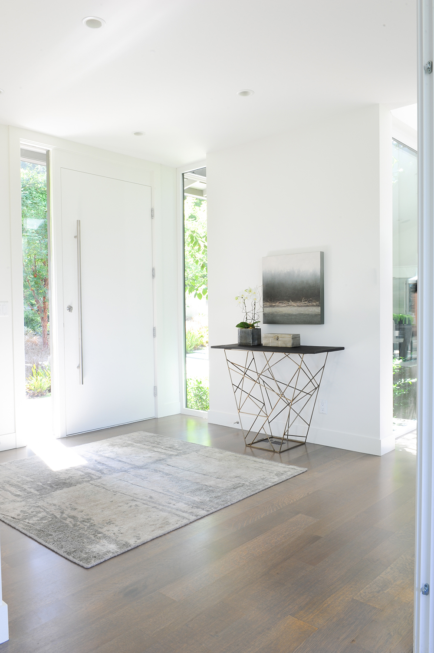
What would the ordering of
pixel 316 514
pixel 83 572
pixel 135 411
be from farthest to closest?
pixel 135 411
pixel 316 514
pixel 83 572

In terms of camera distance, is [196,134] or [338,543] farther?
[196,134]

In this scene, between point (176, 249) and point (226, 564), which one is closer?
point (226, 564)

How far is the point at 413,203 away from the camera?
433 centimetres

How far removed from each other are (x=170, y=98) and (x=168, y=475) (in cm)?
268

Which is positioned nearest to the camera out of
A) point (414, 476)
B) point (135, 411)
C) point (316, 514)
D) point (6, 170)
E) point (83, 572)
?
point (83, 572)

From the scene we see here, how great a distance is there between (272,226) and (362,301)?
1.11 meters

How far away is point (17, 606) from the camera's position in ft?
6.18

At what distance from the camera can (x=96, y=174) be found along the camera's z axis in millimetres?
4695

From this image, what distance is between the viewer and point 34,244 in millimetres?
4340

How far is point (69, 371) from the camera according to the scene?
4.50 m

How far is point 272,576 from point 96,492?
4.52 feet

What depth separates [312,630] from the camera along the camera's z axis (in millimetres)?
1690

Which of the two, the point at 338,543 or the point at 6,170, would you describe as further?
the point at 6,170

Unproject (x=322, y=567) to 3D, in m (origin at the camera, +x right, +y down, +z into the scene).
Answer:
(0.45, 1.04, 2.12)

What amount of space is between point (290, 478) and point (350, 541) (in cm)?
93

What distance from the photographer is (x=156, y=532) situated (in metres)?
2.47

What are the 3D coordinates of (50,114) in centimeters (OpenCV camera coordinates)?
(-130, -166, 384)

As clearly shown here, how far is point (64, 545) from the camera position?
2.35 meters

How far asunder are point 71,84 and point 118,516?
9.12 feet

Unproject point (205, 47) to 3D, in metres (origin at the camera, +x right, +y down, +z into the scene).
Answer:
(-0.07, -1.62, 2.85)

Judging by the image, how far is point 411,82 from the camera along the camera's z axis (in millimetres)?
3316

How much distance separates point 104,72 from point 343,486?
9.97ft
